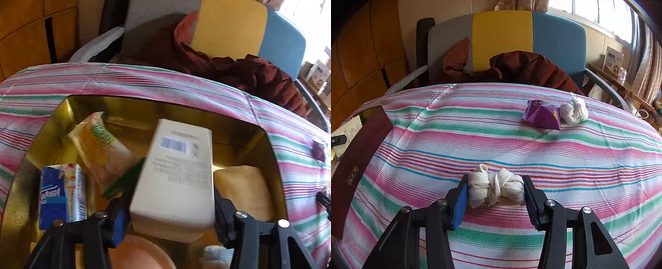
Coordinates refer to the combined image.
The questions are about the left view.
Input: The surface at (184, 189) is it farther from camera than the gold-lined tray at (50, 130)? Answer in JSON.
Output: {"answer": false}
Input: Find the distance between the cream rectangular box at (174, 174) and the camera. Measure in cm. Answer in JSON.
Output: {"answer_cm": 9.5}
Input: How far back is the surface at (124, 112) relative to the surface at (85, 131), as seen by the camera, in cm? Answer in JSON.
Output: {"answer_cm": 3.4}
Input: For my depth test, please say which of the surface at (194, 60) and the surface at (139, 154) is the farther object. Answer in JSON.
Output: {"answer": "surface at (194, 60)"}
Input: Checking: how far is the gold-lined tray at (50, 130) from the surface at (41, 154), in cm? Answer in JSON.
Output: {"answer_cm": 3.4}
